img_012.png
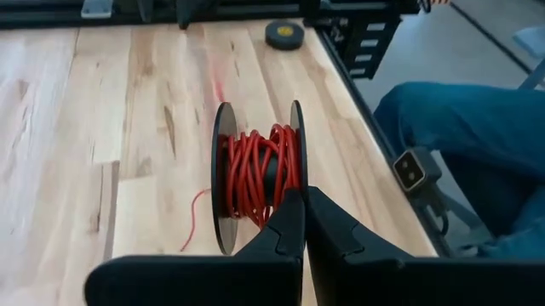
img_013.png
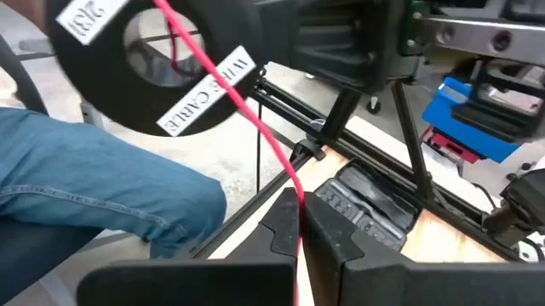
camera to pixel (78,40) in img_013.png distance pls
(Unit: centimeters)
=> The depth is 9 centimeters.
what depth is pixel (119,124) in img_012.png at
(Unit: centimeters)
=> That's 40 centimeters.
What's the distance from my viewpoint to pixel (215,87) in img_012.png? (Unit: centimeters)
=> Around 46 centimeters.
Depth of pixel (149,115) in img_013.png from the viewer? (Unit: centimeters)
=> About 10 centimeters.
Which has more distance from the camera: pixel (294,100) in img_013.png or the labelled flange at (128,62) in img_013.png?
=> Farther: pixel (294,100) in img_013.png
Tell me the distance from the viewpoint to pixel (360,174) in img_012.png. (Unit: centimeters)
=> 39 centimeters.
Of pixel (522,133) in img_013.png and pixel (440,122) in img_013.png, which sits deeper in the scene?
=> Pixel (440,122) in img_013.png is the more distant one.
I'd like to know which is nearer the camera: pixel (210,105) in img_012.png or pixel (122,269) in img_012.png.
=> That would be pixel (122,269) in img_012.png.
